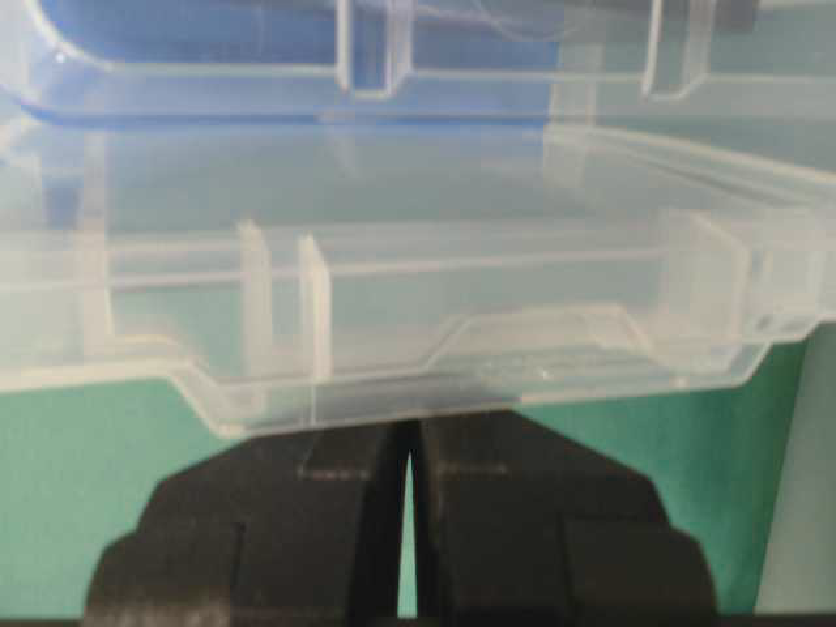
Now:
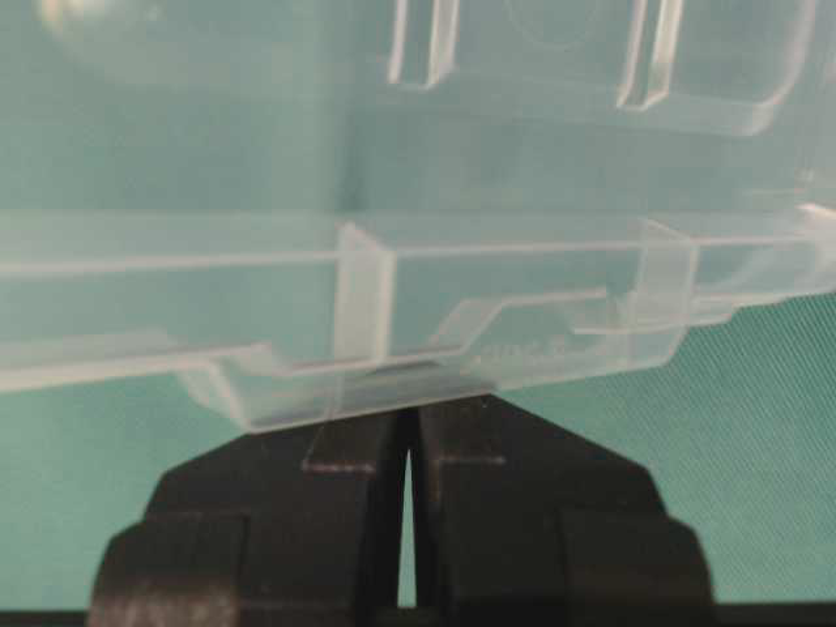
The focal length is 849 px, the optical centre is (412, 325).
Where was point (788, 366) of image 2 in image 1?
out of view
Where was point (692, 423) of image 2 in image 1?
out of view
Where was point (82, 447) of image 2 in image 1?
out of view
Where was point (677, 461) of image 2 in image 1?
out of view
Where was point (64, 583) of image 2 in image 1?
out of view
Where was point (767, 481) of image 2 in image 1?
out of view
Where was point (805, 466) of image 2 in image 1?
out of view
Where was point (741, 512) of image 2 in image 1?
out of view
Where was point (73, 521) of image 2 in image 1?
out of view
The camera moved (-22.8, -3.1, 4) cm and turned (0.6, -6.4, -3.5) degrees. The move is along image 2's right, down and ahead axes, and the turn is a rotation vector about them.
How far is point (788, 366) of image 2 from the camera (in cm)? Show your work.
Same point in image 1: out of view, so can't triangulate
Depth by eye ≈ 23.5 cm
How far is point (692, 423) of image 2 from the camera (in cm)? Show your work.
Same point in image 1: out of view, so can't triangulate
Depth by eye ≈ 23.6 cm
